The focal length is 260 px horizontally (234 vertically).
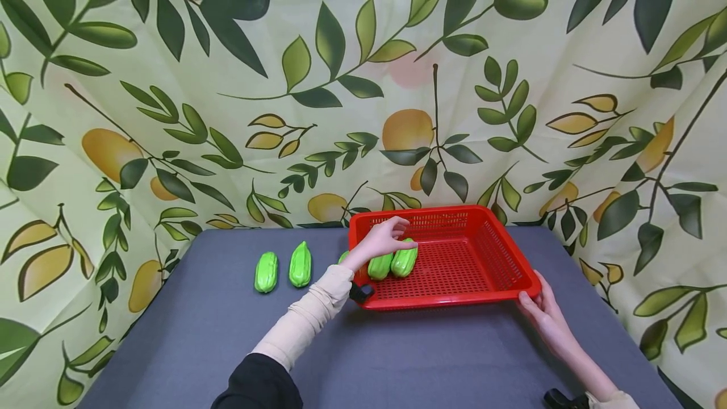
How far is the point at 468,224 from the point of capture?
0.68 m

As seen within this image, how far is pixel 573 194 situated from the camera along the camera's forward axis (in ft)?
2.16

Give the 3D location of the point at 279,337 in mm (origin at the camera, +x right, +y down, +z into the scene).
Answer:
(-111, 197, 352)

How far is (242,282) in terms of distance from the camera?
63.5 cm

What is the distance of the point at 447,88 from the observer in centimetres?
45.4

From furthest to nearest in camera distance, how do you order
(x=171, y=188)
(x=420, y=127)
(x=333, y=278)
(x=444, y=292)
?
1. (x=171, y=188)
2. (x=444, y=292)
3. (x=420, y=127)
4. (x=333, y=278)

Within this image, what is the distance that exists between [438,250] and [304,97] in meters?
0.50

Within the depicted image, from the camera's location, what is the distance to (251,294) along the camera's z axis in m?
0.61

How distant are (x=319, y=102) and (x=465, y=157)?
1.139 feet

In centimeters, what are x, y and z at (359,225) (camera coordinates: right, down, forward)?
(-0.6, 5.4, 63.4)

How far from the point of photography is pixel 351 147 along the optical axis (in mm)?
558

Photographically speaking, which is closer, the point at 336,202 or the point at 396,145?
the point at 396,145

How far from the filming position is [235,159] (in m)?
0.57

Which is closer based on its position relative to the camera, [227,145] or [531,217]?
[227,145]

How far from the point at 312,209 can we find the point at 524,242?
0.56m

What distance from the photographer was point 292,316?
1.219ft

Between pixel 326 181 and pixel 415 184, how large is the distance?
0.708ft

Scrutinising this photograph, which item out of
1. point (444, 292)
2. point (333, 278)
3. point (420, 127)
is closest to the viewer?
point (333, 278)

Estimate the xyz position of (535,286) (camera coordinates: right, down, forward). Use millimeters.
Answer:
(317, 166, 480)

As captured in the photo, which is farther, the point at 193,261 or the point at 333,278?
the point at 193,261

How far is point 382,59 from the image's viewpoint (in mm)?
428

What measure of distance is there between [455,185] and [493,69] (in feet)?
0.94

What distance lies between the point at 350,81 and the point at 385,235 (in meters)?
0.30
